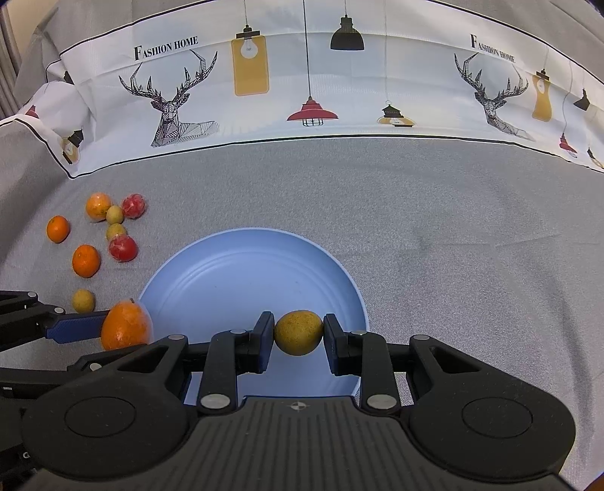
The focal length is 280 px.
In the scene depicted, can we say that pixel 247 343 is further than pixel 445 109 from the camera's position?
No

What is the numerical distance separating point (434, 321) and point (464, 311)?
3.4 cm

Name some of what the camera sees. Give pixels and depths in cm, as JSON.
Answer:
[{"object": "grey cloth", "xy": [453, 226], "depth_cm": 28.2}, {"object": "small yellow-brown fruit", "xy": [298, 332], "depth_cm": 12.7}]

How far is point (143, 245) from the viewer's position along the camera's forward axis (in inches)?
11.55

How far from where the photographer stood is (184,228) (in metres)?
0.304

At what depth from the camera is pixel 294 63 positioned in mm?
405

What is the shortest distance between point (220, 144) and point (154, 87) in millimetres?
211

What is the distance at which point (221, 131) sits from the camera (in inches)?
16.36

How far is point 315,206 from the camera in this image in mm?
309

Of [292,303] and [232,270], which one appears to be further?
[232,270]

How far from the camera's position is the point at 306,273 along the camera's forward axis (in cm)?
25.3

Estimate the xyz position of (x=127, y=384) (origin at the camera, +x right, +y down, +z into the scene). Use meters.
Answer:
(-0.044, 0.033, 0.056)

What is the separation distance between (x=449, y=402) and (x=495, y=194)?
364 mm

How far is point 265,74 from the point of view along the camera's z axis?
1.361 feet

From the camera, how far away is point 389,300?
240 millimetres

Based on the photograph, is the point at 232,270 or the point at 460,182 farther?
the point at 460,182

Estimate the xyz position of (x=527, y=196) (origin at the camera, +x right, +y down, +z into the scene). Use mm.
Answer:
(332, -82, 304)

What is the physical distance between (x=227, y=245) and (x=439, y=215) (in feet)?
0.761
